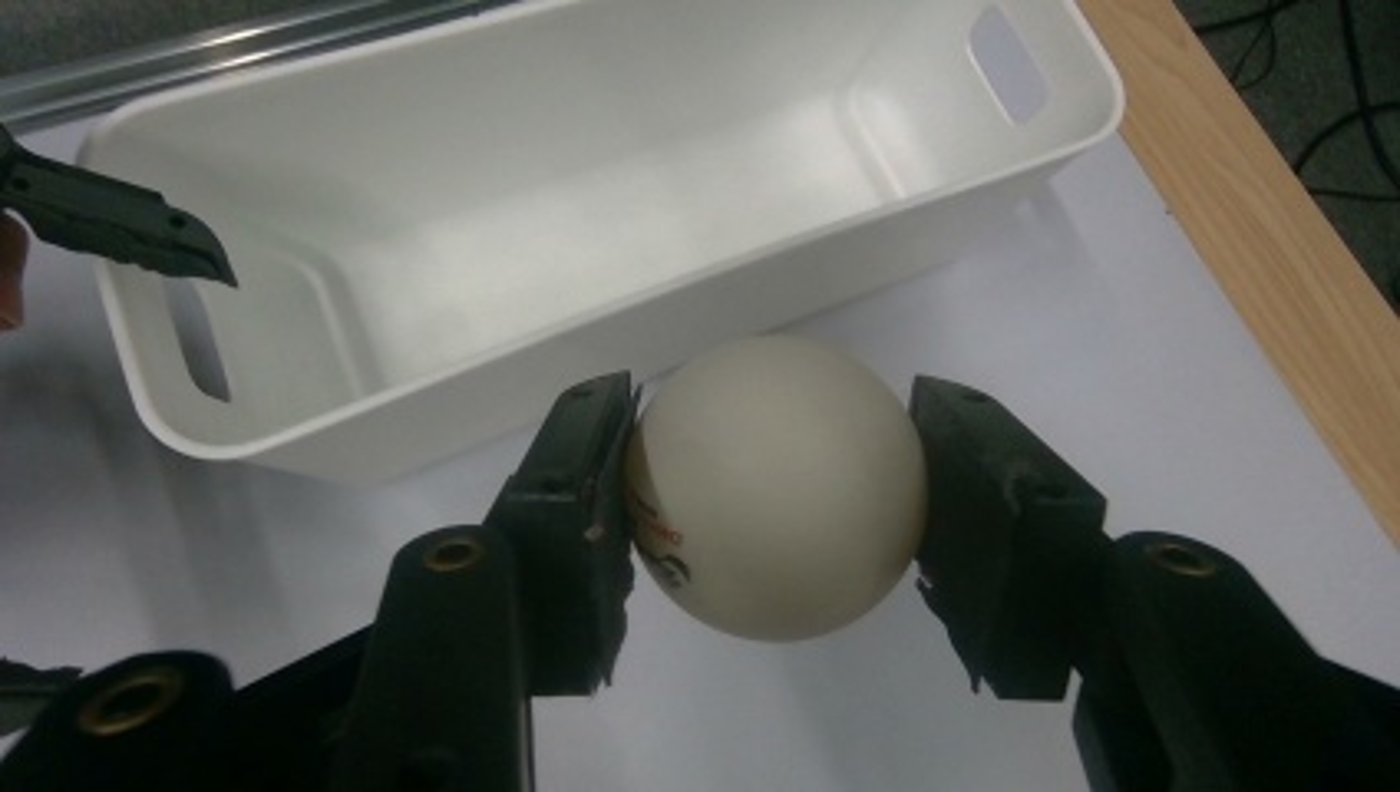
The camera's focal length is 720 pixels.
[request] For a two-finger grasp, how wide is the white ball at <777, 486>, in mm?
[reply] 35 mm
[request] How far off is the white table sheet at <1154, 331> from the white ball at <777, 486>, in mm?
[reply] 292 mm
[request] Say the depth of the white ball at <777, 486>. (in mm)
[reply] 82 mm
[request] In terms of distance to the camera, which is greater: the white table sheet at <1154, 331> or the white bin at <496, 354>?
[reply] the white table sheet
